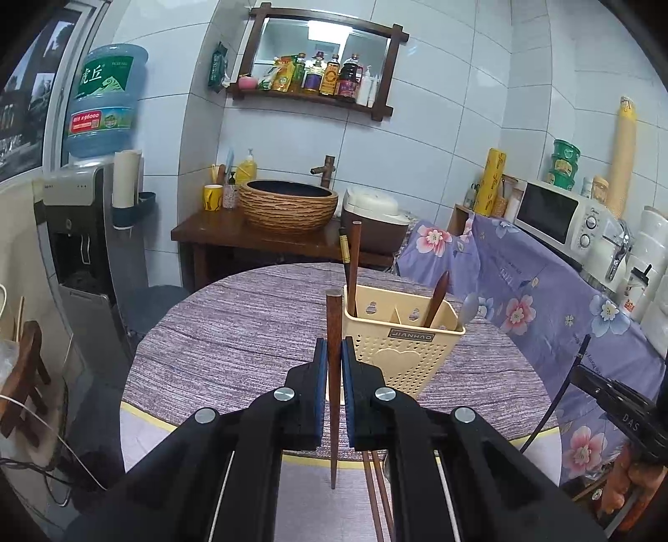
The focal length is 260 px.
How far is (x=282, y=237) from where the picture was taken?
83.7 centimetres

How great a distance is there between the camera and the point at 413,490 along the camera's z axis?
0.130 feet

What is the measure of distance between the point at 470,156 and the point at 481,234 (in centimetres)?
48.9

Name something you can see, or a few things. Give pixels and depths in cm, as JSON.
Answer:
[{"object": "cream holder", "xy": [401, 333], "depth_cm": 25.9}]

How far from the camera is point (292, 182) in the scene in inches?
42.93

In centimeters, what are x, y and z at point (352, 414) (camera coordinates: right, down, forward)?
(0.5, 4.1, 7.1)

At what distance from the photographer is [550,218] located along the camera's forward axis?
2.430ft

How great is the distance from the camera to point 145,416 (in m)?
0.223

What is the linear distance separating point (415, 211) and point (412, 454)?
4.525ft

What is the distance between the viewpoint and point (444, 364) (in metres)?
0.428

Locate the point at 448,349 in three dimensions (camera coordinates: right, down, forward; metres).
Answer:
(0.133, 0.082, 0.272)

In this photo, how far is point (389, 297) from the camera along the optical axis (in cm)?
31.8

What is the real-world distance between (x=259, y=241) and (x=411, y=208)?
0.855 metres

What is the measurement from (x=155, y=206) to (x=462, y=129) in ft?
4.909

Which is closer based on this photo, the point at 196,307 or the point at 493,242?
the point at 196,307

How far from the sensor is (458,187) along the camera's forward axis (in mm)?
1251

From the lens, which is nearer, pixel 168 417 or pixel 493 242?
pixel 168 417

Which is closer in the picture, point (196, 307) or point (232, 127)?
point (196, 307)
